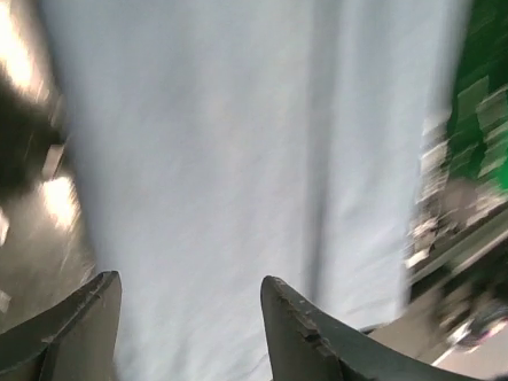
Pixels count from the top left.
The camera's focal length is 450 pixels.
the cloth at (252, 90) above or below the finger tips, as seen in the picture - above
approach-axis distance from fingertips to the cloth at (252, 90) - 3.7 inches
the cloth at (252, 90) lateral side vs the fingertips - right
